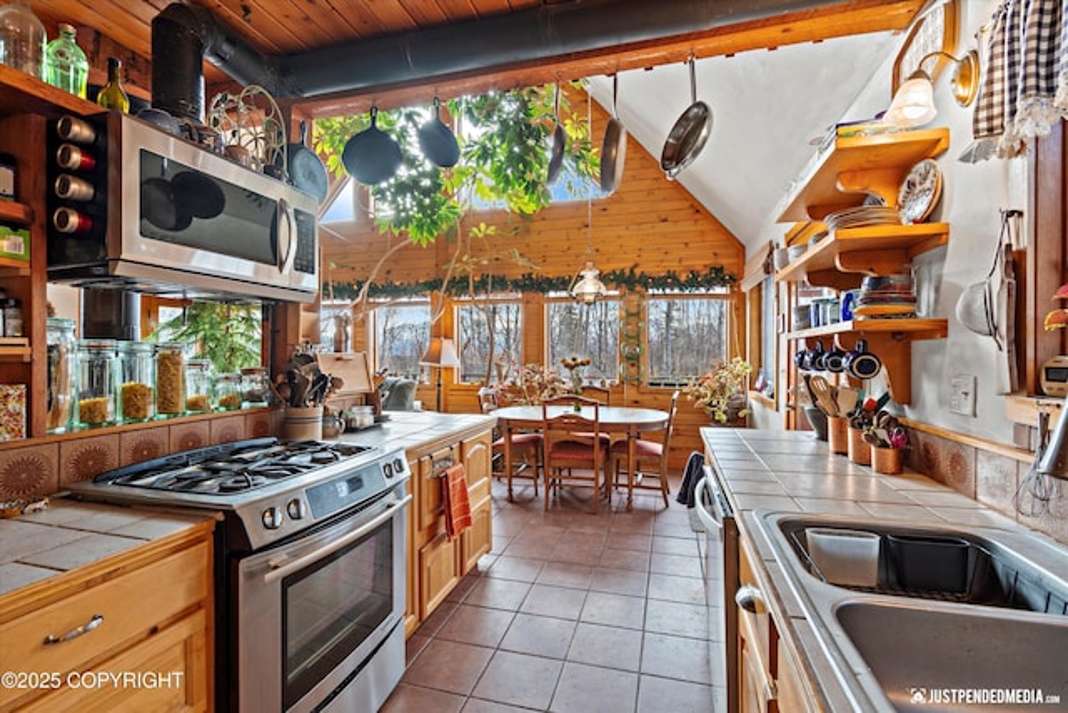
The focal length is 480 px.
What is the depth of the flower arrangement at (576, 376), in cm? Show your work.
Edges: (576, 356), (576, 395)
Real size ~ 37.4 cm
Size in the image = 395 - 356 = 39 px
Depth = focal length * real size / size in the image = 480 * 37.4 / 39 = 460.3 cm
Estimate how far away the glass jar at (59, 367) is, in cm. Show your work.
Edges: (60, 317), (60, 432)
Real size ~ 32.1 cm
Size in the image = 432 - 317 = 115 px
Depth = focal length * real size / size in the image = 480 * 32.1 / 115 = 134.0 cm
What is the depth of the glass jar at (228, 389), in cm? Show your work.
Edges: (228, 373), (228, 410)
Real size ~ 14.6 cm
Size in the image = 410 - 373 = 37 px
Depth = focal length * real size / size in the image = 480 * 14.6 / 37 = 189.4 cm
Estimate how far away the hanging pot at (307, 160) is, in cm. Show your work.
Edges: (302, 121), (323, 203)
Real size ~ 37.3 cm
Size in the image = sqrt((323 - 302)**2 + (203 - 121)**2) = 85 px
Depth = focal length * real size / size in the image = 480 * 37.3 / 85 = 210.6 cm
